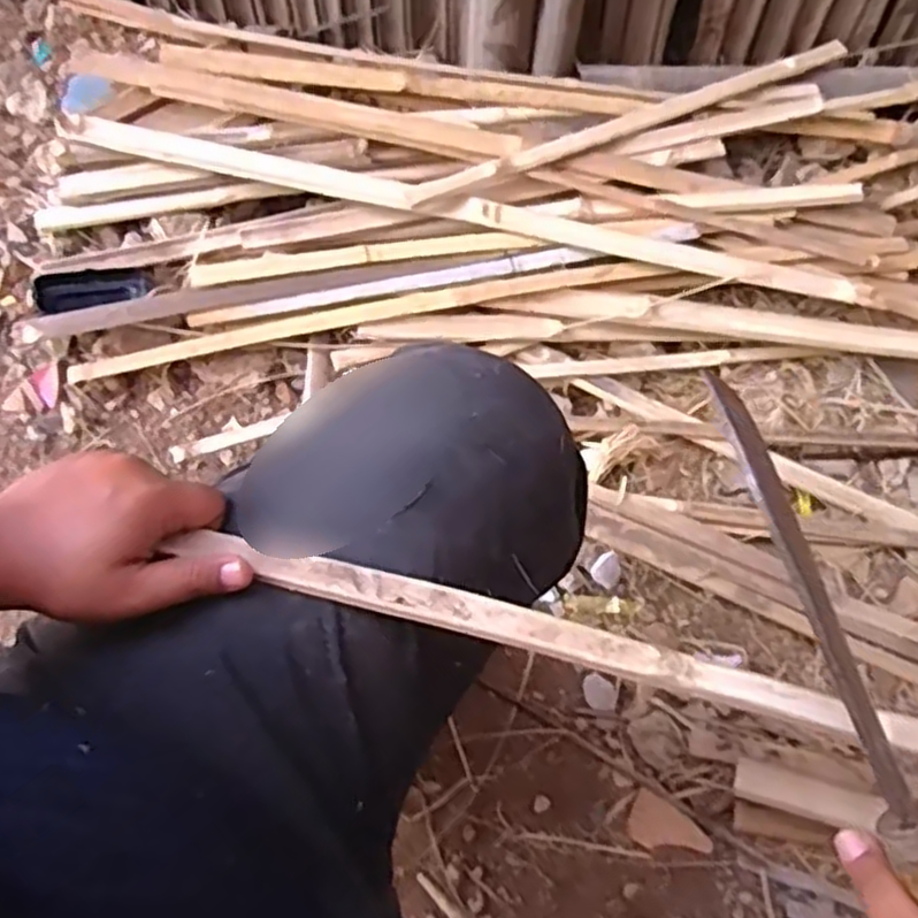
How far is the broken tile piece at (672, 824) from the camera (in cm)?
77.8
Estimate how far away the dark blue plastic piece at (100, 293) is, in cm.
89.3
